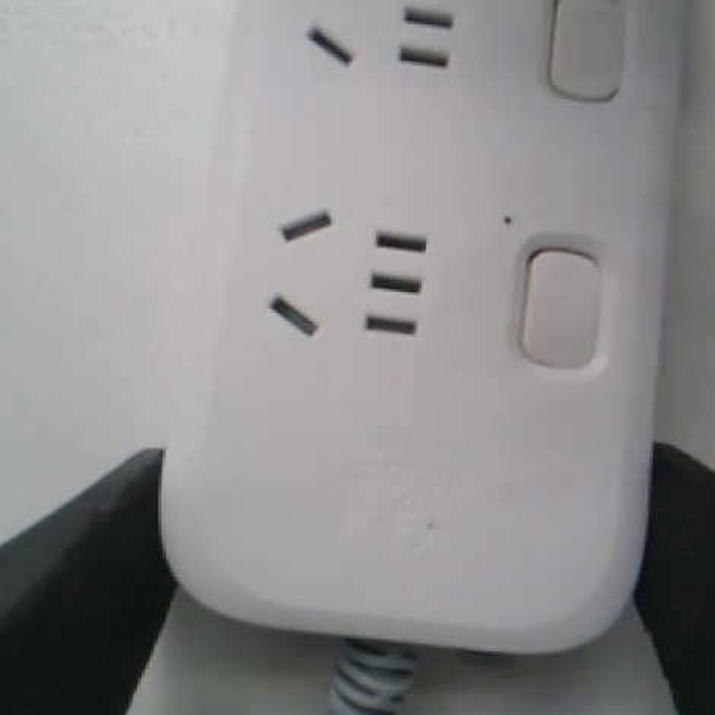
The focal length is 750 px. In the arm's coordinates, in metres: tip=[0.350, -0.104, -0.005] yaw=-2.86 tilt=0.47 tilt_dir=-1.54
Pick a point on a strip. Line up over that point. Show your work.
Strip: pixel (417, 458)
Where the gripper would land: (409, 530)
Gap right in the picture ≈ -0.001 m
Gap up in the picture ≈ 0.013 m
Picture right, in the arm's axes = (cos(yaw), sin(yaw)) = (cos(-2.86), sin(-2.86)) = (-0.961, -0.278)
Picture up, in the arm's axes = (-sin(yaw), cos(yaw)) = (0.278, -0.961)
Move = gap right × picture right + gap up × picture up = -0.001 × (-0.961, -0.278) + 0.013 × (0.278, -0.961) = (0.005, -0.012) m
New position = tip + move = (0.350, -0.104) + (0.005, -0.012) = (0.355, -0.116) m
Length of the move = √(0.005² + (-0.012)²) = 0.013 m
Lined up already (within 0.02 m)? 0.013 < 0.02, so yes
